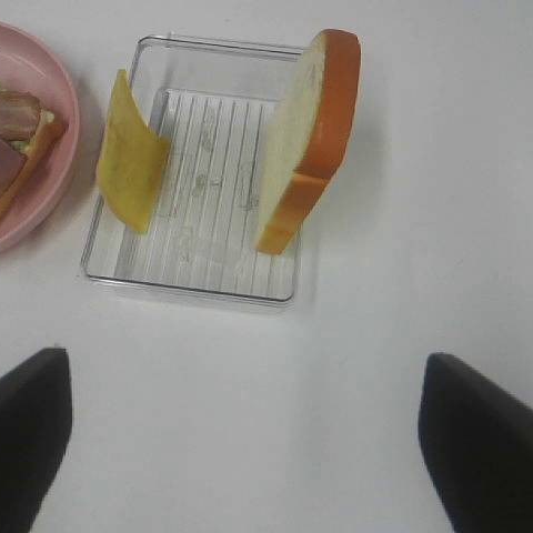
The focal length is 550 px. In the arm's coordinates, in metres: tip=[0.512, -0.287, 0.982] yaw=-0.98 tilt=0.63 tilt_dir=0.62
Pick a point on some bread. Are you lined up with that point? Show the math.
Bread: pixel (308, 133)
Spot straight below the gripper: (248, 396)
Gap right in the image ≈ 0.030 m
Gap up in the image ≈ 0.127 m
Image right, in the arm's axes = (cos(yaw), sin(yaw)) = (cos(-0.98), sin(-0.98)) = (0.557, -0.830)
Image up, in the arm's axes = (-sin(yaw), cos(yaw)) = (0.830, 0.557)
Move = gap right * image right + gap up * image up = 0.030 * (0.557, -0.830) + 0.127 * (0.830, 0.557) = (0.122, 0.046) m
Target = tip + move = (0.512, -0.287) + (0.122, 0.046) = (0.634, -0.241) m
Distance to move = sqrt(0.122^2 + 0.046^2) = 0.130 m
Lined up (within 0.02 m)? 0.130 >= 0.02, so no
